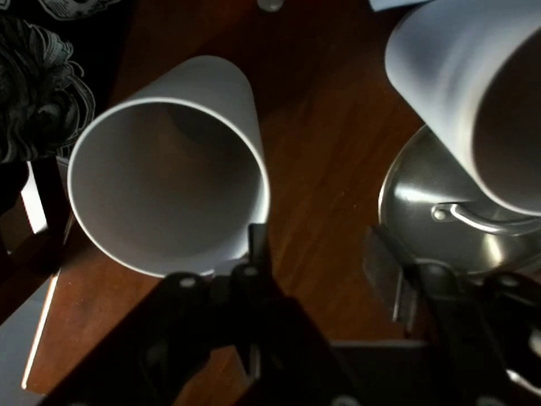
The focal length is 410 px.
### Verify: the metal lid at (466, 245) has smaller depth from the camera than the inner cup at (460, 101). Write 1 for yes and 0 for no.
0

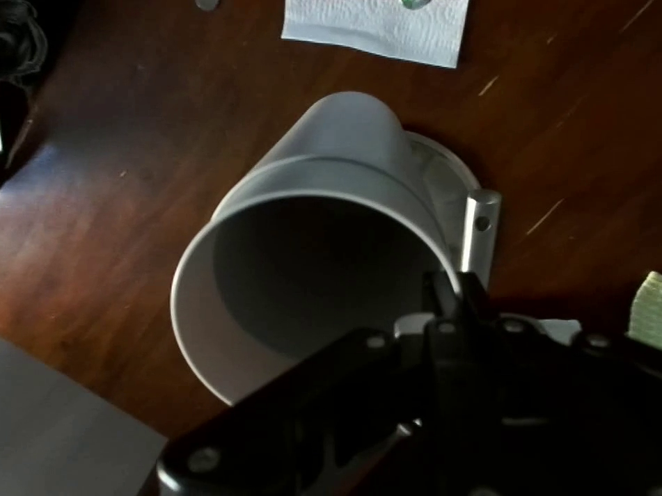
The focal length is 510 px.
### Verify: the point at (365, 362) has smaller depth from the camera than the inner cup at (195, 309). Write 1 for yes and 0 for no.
1

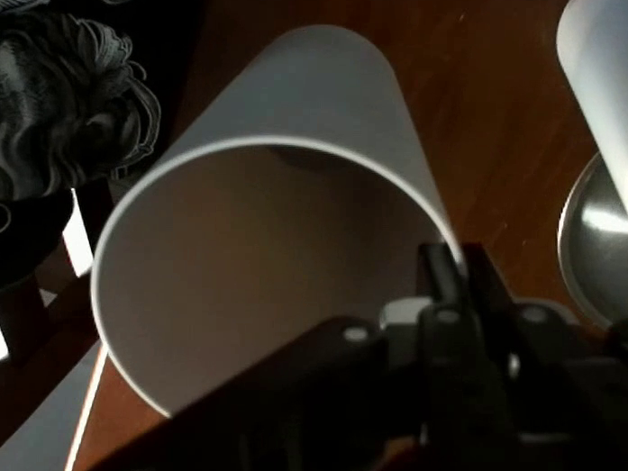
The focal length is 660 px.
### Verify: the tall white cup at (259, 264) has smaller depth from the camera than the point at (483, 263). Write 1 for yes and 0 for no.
0

